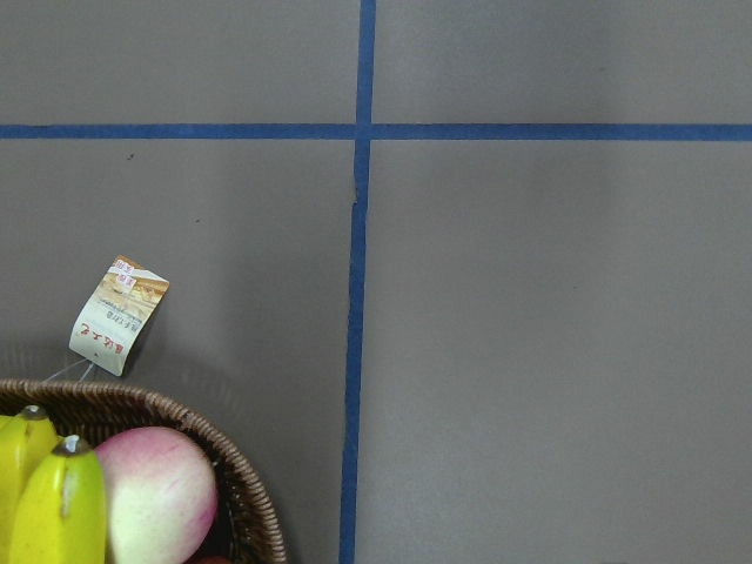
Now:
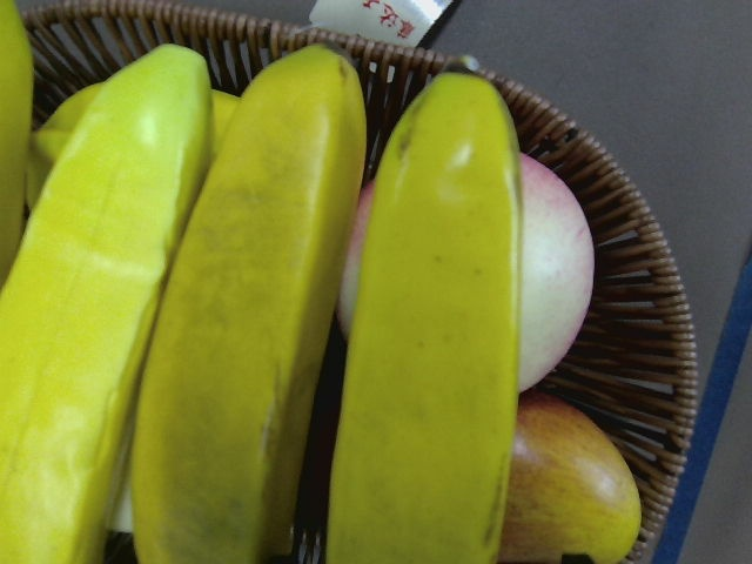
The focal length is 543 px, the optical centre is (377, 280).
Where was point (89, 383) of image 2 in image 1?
out of view
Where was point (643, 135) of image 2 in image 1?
[270, 379]
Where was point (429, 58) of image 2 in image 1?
[105, 388]
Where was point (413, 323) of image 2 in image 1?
out of view
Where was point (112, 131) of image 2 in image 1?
out of view
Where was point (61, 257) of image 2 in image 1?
out of view
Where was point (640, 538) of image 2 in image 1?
out of view
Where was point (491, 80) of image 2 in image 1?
[139, 395]
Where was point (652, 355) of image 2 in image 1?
[263, 526]
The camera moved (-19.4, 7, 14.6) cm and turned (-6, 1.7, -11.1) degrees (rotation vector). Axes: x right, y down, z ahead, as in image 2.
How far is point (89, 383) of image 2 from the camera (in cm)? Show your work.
In image 1: out of view, so can't triangulate
Estimated depth ≈ 12.1 cm
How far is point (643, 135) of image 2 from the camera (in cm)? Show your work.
In image 1: (270, 379)
Lens distortion: small
Corrected for the turn = (270, 379) rotated by (6, -1.7, 11.1) degrees = (243, 298)
Disparity in x = 243 - 643 = -400 px
Pixels from centre = 243 - 377 = -134 px
Depth = (focal length · move right - pixels from centre · move ahead) / disparity = (543 · (-19.4) - (-134) · 14.6) / (-400) = (-10534.2 - (-1956.4)) / (-400) = -8577.8 / (-400) = 21.4 cm
